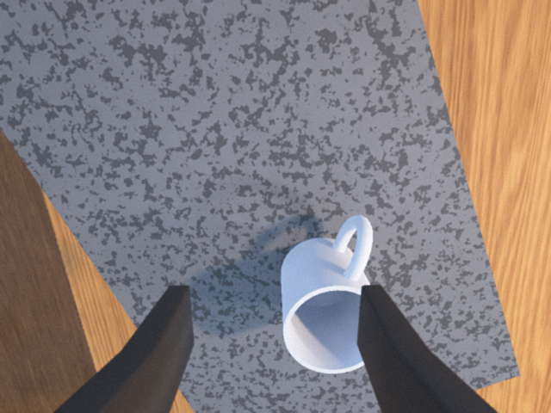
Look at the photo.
What's the depth to the mug at (330, 311)? Tell me briefly.

The mug at (330, 311) sits about 28.3cm away.

Check which of the spot at (273, 98) and the spot at (546, 353) is farther from the camera. Tell me briefly.

The spot at (546, 353) is further away.

Tell me the distance from the camera to the spot at (92, 195). Tell me briefly.

I'd estimate 26.5cm.

If I drew a straight line from the spot at (143, 312) to the mug at (330, 311), how long would it be? Tell me briefly.

Around 16.9cm.

